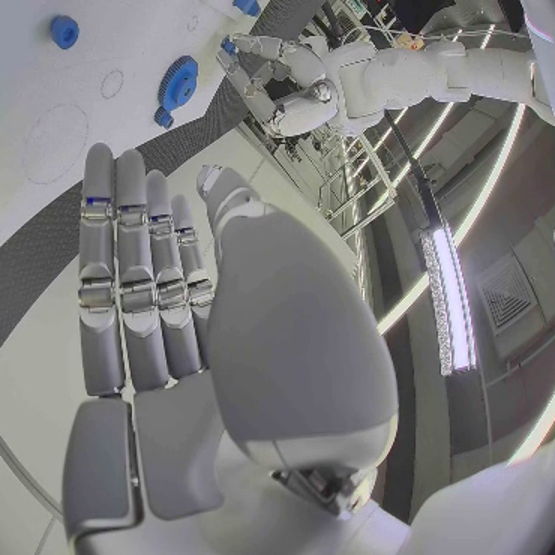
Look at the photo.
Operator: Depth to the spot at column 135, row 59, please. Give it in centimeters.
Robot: Close to 9.8 cm.
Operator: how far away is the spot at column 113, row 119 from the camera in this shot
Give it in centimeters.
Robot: Approximately 12.2 cm.
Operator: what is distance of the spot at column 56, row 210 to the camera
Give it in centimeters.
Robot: It's roughly 11.7 cm from the lens.
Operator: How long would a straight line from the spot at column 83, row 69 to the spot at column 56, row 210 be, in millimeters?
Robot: Best guess: 130 mm.
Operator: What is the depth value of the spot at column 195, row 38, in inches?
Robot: Looks like 5.6 in.
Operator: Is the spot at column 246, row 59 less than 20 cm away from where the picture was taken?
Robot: Nope.
